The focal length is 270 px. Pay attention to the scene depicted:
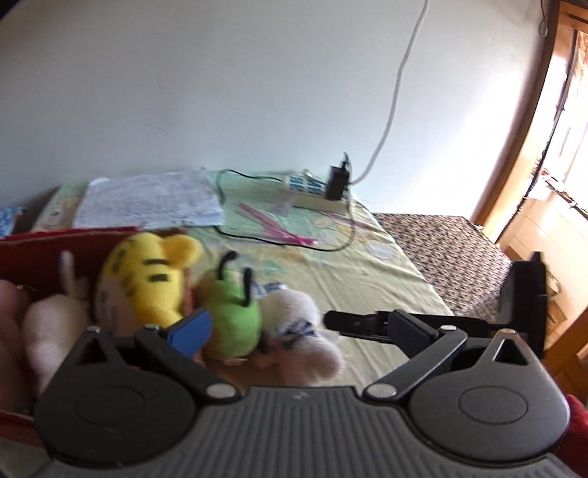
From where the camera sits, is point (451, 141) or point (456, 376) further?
point (451, 141)

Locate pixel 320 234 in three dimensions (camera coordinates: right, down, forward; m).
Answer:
(0.035, -0.020, 0.526)

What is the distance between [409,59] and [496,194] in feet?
2.866

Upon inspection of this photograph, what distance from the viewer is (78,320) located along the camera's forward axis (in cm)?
15.6

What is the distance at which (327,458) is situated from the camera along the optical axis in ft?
0.128

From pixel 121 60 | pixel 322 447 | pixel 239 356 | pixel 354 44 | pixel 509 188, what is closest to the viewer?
pixel 322 447

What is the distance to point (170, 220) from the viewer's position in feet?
1.420

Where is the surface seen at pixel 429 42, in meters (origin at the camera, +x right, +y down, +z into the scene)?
(0.368, -0.586, 0.568)

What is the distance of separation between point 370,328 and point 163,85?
58.9 centimetres

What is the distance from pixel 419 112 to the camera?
0.725 m

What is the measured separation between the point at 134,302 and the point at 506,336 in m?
0.210

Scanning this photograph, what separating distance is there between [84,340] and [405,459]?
0.337ft

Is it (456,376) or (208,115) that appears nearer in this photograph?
(456,376)

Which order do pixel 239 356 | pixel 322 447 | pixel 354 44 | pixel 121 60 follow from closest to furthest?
1. pixel 322 447
2. pixel 239 356
3. pixel 121 60
4. pixel 354 44

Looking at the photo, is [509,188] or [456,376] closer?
[456,376]

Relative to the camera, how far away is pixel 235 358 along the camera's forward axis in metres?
0.217

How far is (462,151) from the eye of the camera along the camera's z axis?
89.3cm

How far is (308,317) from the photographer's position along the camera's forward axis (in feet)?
0.942

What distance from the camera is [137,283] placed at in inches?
6.46

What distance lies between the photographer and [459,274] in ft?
2.480

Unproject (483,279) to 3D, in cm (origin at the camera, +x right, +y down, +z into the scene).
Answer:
(61.3, 11.8, 77.4)

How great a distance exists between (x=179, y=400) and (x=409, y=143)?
90.3cm

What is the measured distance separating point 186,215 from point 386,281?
1.207ft
